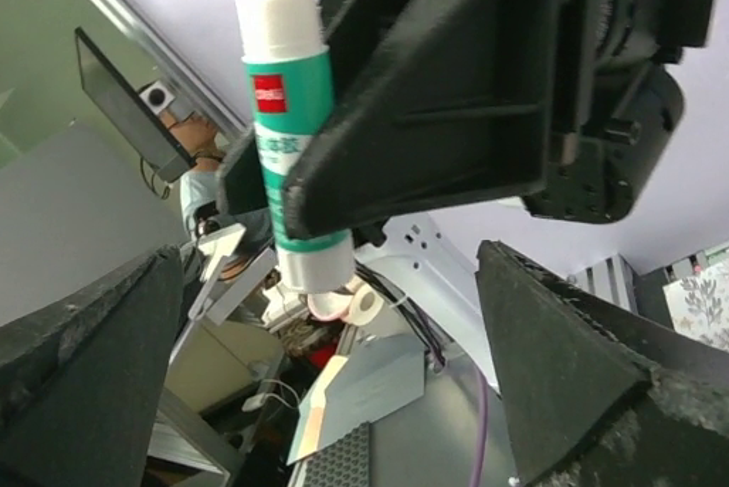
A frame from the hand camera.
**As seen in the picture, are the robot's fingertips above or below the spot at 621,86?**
Below.

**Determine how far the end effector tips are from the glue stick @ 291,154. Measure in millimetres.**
26 millimetres.

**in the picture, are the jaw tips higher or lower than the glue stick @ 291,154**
Lower.

